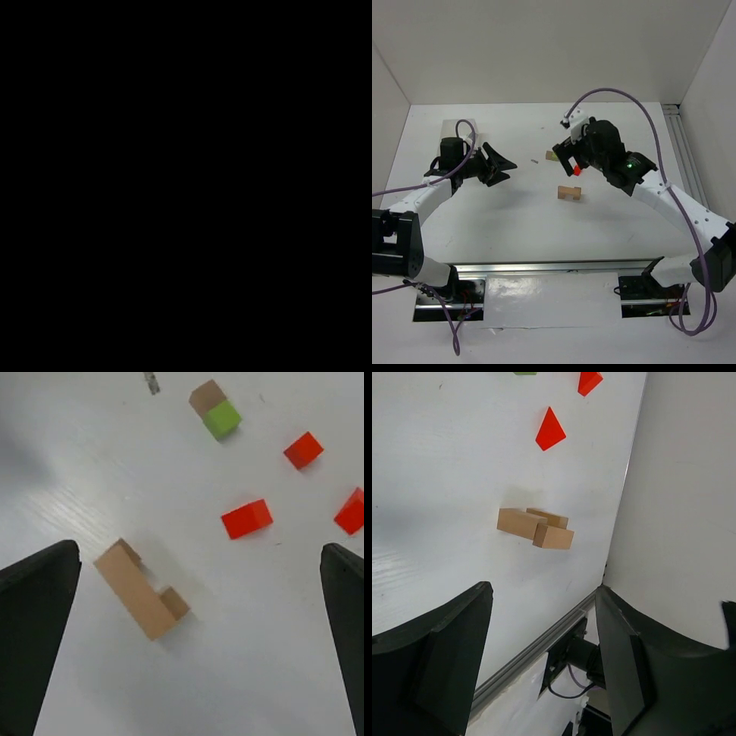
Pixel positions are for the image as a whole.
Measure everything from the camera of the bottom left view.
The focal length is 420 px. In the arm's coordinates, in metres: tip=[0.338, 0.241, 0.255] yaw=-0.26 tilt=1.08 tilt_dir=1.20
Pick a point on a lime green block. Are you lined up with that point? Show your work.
Lime green block: pixel (223, 421)
Going straight down, the gripper lands at: (154, 571)
Gap right in the picture ≈ 0.058 m
Gap up in the picture ≈ 0.140 m
Picture right, in the arm's axes = (cos(yaw), sin(yaw)) = (cos(-0.26), sin(-0.26)) = (0.966, -0.257)
Picture up, in the arm's axes = (-sin(yaw), cos(yaw)) = (0.257, 0.966)
Move = gap right · picture right + gap up · picture up = 0.058 · (0.966, -0.257) + 0.140 · (0.257, 0.966) = (0.092, 0.120) m
New position = tip + move = (0.338, 0.241) + (0.092, 0.120) = (0.430, 0.361) m
Distance to move = √(0.092² + 0.120²) = 0.151 m
Lined up (within 0.02 m)? 0.151 ≥ 0.02, so no
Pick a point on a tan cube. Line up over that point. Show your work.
Tan cube: pixel (205, 398)
Going straight down, the gripper lands at: (154, 571)
Gap right in the picture ≈ 0.040 m
Gap up in the picture ≈ 0.161 m
Picture right, in the arm's axes = (cos(yaw), sin(yaw)) = (cos(-0.26), sin(-0.26)) = (0.966, -0.257)
Picture up, in the arm's axes = (-sin(yaw), cos(yaw)) = (0.257, 0.966)
Move = gap right · picture right + gap up · picture up = 0.040 · (0.966, -0.257) + 0.161 · (0.257, 0.966) = (0.080, 0.145) m
New position = tip + move = (0.338, 0.241) + (0.080, 0.145) = (0.418, 0.386) m
Distance to move = √(0.080² + 0.145²) = 0.166 m
Lined up before moving (within 0.02 m)? 0.166 ≥ 0.02, so no
